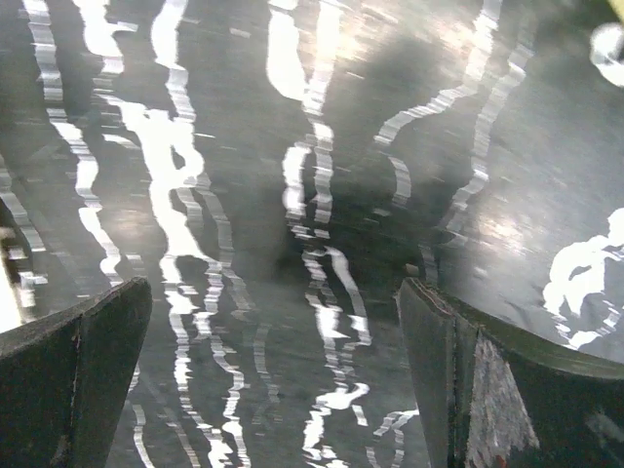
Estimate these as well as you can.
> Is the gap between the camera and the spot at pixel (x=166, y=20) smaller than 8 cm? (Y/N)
N
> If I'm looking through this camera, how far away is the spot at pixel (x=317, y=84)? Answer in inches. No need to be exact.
About 6 in
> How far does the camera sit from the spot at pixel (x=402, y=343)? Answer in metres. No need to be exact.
About 0.17 m
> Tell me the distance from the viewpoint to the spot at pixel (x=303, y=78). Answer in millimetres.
About 144 mm
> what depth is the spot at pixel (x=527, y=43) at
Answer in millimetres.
About 129 mm
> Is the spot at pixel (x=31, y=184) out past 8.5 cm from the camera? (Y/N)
Y
